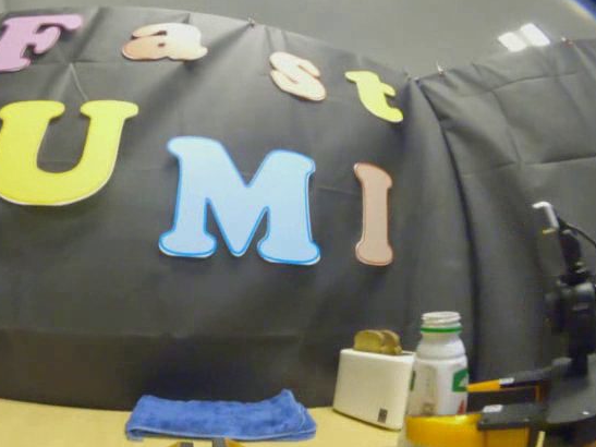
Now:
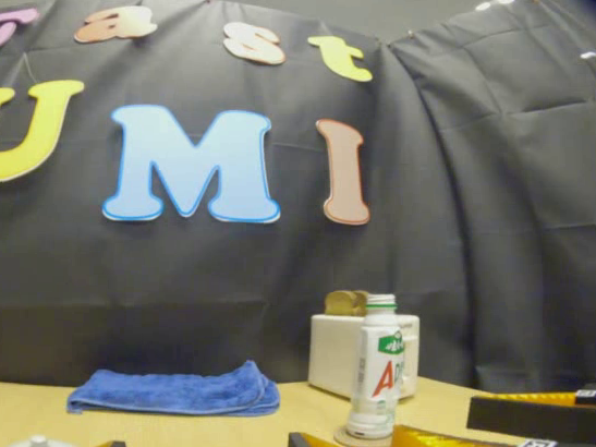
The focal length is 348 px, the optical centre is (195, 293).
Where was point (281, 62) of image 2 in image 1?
[322, 99]
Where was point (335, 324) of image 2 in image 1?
[362, 359]
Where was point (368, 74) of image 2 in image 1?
[399, 114]
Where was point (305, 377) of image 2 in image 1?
[330, 404]
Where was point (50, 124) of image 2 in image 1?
[105, 149]
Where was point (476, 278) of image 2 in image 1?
[482, 318]
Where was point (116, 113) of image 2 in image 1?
[171, 144]
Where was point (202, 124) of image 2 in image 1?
[252, 163]
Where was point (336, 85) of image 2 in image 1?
[371, 126]
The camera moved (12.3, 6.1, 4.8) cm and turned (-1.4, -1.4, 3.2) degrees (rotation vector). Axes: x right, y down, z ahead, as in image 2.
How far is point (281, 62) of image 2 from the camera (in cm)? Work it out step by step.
Same point in image 1: (322, 99)
Lens distortion: too large to triangulate
Depth ≈ 80.1 cm
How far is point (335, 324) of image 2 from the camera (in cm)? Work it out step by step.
Same point in image 1: (362, 359)
Lens distortion: too large to triangulate
Depth ≈ 64.2 cm
